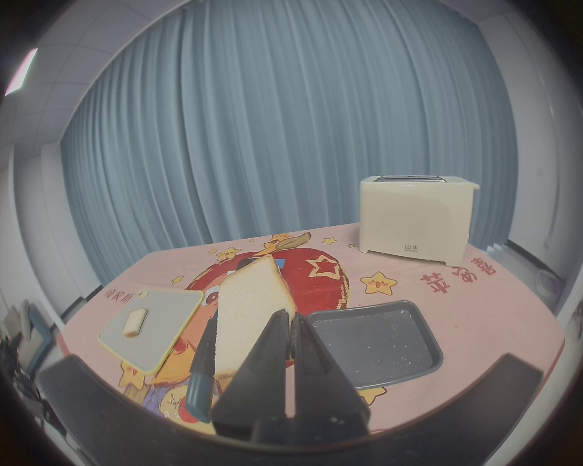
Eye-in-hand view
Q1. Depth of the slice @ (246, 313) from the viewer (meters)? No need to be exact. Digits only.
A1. 0.09

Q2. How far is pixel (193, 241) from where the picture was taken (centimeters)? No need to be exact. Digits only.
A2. 114

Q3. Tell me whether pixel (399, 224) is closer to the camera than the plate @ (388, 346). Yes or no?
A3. No.

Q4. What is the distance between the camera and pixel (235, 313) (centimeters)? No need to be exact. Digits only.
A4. 10

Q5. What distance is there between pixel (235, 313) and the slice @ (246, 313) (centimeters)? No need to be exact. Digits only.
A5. 1

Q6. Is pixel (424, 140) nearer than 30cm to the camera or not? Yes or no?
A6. No.

